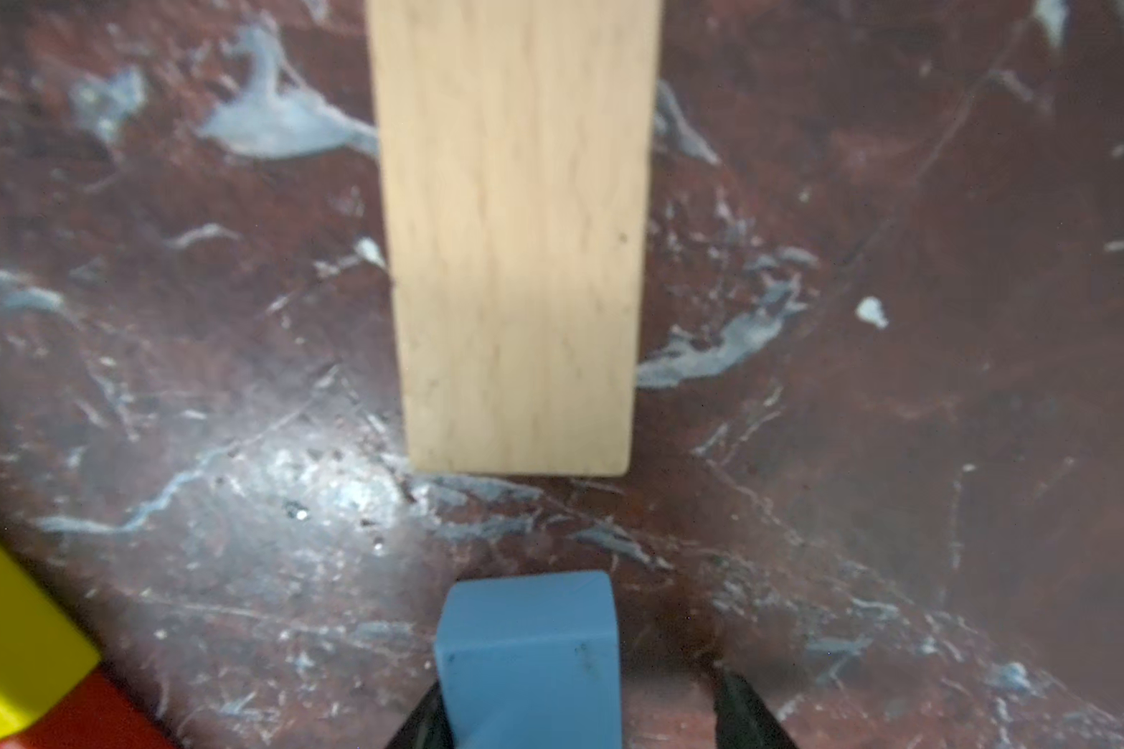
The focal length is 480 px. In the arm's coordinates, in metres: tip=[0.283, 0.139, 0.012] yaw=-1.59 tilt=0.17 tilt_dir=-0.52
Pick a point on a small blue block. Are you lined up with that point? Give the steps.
Small blue block: at (529, 717)
Where the gripper would land: (589, 698)
Gap right in the picture: about -0.010 m
Gap up in the picture: about 0.010 m (as if seen from straight overhead; perspective puts the point's pixel below the landing spot)
Picture right, in the arm's axes = (cos(yaw), sin(yaw)) = (cos(-1.59), sin(-1.59)) = (-0.019, -1.000)
Picture up, in the arm's axes = (-sin(yaw), cos(yaw)) = (1.000, -0.019)
Move = gap right * picture right + gap up * picture up = -0.010 * (-0.019, -1.000) + 0.010 * (1.000, -0.019) = (0.010, 0.010) m
New position = tip + move = (0.283, 0.139) + (0.010, 0.010) = (0.293, 0.149) m
Distance to move = sqrt(0.010^2 + 0.010^2) = 0.014 m
Lined up (within 0.02 m)? 0.014 < 0.02, so yes
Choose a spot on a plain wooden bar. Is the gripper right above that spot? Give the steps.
Plain wooden bar: at (511, 222)
Where the gripper would land: (589, 698)
Gap right in the picture: about -0.011 m
Gap up in the picture: about 0.081 m
Picture right, in the arm's axes = (cos(yaw), sin(yaw)) = (cos(-1.59), sin(-1.59)) = (-0.019, -1.000)
Picture up, in the arm's axes = (-sin(yaw), cos(yaw)) = (1.000, -0.019)
Move = gap right * picture right + gap up * picture up = -0.011 * (-0.019, -1.000) + 0.081 * (1.000, -0.019) = (0.081, 0.009) m
New position = tip + move = (0.283, 0.139) + (0.081, 0.009) = (0.364, 0.148) m
Distance to move = sqrt(0.081^2 + 0.009^2) = 0.081 m
Lined up (within 0.02 m)? 0.081 >= 0.02, so no
